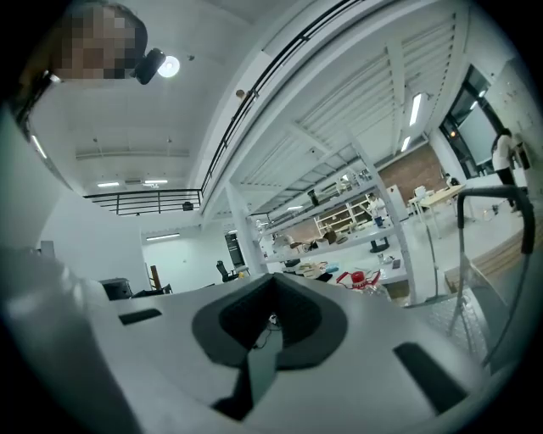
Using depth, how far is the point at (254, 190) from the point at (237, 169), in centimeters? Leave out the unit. 124.3
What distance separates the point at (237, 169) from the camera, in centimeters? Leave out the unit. 218.0
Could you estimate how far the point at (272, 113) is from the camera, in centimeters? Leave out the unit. 138.5
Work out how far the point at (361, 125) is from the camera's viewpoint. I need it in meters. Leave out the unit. 2.150
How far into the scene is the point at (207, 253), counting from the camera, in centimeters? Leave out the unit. 498.6
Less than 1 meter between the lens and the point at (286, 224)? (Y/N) N
